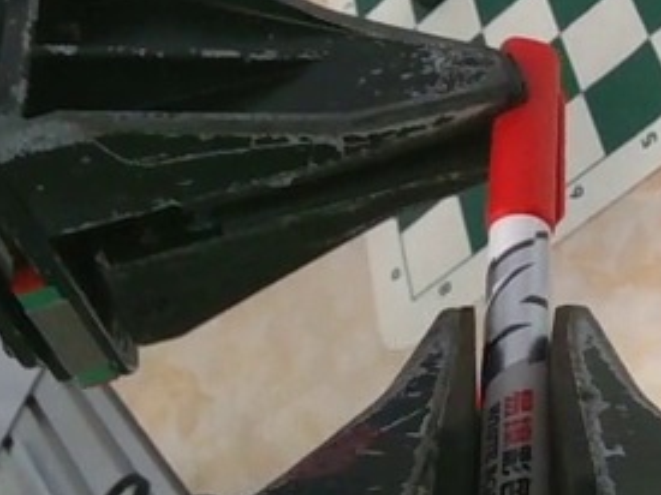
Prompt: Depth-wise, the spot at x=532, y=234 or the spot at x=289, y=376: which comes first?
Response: spot at x=532, y=234

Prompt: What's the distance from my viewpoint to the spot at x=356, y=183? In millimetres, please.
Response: 182

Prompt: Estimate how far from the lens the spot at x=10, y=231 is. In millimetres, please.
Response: 176

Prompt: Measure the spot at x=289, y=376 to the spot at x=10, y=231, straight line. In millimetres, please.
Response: 346

